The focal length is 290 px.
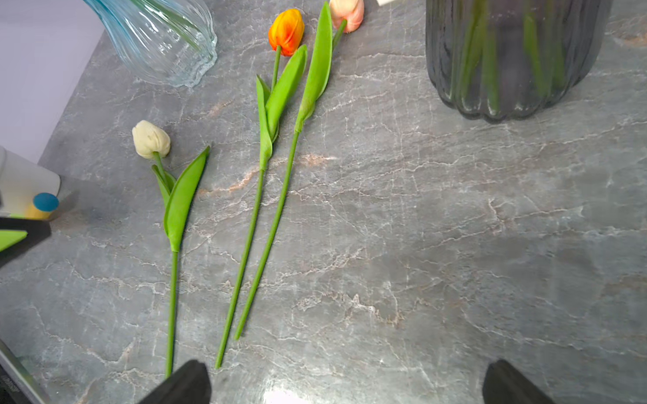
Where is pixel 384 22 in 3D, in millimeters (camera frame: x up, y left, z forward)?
(161, -60, 285)

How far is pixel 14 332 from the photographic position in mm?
409

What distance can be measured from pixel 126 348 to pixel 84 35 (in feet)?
2.024

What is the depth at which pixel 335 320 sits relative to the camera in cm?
21.3

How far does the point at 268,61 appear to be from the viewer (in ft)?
1.138

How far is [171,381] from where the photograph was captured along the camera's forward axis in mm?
82

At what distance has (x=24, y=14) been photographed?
567mm

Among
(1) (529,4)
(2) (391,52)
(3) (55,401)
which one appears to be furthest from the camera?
(3) (55,401)

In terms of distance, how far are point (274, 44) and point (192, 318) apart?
26.7cm

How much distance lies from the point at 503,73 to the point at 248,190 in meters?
0.229

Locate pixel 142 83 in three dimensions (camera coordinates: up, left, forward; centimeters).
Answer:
(16.7, 27.2, 46.9)

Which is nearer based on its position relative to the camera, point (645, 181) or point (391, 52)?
point (645, 181)

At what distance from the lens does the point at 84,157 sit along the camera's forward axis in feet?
1.571

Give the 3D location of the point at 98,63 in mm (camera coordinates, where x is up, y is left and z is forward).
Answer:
(233, 406, 570)

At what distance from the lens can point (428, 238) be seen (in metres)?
0.201

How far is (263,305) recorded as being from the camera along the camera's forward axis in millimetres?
246

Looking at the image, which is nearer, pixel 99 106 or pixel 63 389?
pixel 63 389

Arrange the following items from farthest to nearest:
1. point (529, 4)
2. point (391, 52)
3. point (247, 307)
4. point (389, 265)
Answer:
point (391, 52), point (247, 307), point (389, 265), point (529, 4)

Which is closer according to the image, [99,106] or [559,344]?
[559,344]

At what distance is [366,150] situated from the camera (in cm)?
24.8

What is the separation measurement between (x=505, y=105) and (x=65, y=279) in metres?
0.516

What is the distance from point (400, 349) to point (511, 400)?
0.383ft

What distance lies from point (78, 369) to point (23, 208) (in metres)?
0.259
